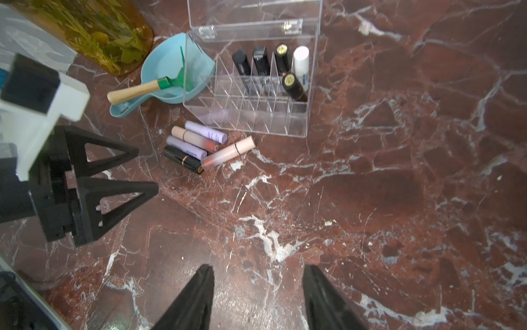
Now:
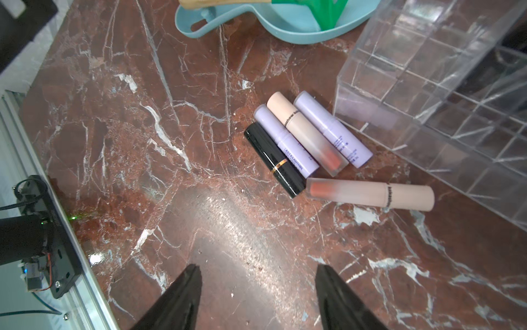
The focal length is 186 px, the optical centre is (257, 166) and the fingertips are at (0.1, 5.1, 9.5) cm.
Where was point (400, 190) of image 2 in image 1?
[239, 143]
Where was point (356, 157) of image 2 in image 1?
[218, 138]
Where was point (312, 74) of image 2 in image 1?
[192, 113]
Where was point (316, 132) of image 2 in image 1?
[198, 135]
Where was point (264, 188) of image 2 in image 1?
[185, 179]
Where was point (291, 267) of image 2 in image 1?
[211, 215]
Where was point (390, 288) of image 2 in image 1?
[259, 193]
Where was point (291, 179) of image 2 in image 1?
[193, 164]
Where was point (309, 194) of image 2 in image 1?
[204, 167]
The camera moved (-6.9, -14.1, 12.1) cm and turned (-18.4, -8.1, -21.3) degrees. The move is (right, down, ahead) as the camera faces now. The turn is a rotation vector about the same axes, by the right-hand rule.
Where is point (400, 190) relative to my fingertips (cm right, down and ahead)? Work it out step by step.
Match in image 1: (239, 143)
Lens distortion: small
Corrected for the turn = (239, 143) rotated by (18.4, 8.1, 21.3) degrees = (287, 78)
Disparity in x = 287 - 400 = -113 px
Pixels from centre = 287 - 257 = 30 px
Depth = (focal length · move right - pixels from centre · move ahead) / disparity = (186 · (-6.9) - 30 · 12.1) / (-113) = (-1283.4 - 363) / (-113) = -1646.4 / (-113) = 14.6 cm
Right of the camera = (x - centre x) · depth / focal length = (400 - 257) · 14.6 / 186 = 11.2 cm
Down from the camera = (y - centre y) · depth / focal length = (190 - 166) · 14.6 / 186 = 1.9 cm
From the fingertips = (right, down, depth) - fingertips = (11.2, 1.9, 14.6) - (0.1, 5.1, 9.5) = (11.1, -3.2, 5.1) cm
Between the fingers? no
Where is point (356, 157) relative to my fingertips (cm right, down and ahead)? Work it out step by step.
Match in image 1: (218, 138)
Lens distortion: small
Corrected for the turn = (218, 138) rotated by (18.4, 8.1, 21.3) degrees = (267, 65)
Disparity in y = 65 - 157 = -92 px
Pixels from centre = 65 - 166 = -101 px
Depth = (focal length · move down - pixels from centre · move ahead) / disparity = (186 · (-14.1) - (-101) · 12.1) / (-92) = (-2622.6 - (-1222.1)) / (-92) = -1400.5 / (-92) = 15.2 cm
Right of the camera = (x - centre x) · depth / focal length = (356 - 257) · 15.2 / 186 = 8.1 cm
Down from the camera = (y - centre y) · depth / focal length = (157 - 166) · 15.2 / 186 = -0.7 cm
From the fingertips = (right, down, depth) - fingertips = (8.1, -0.7, 15.2) - (0.1, 5.1, 9.5) = (8.0, -5.8, 5.7) cm
Between the fingers? no
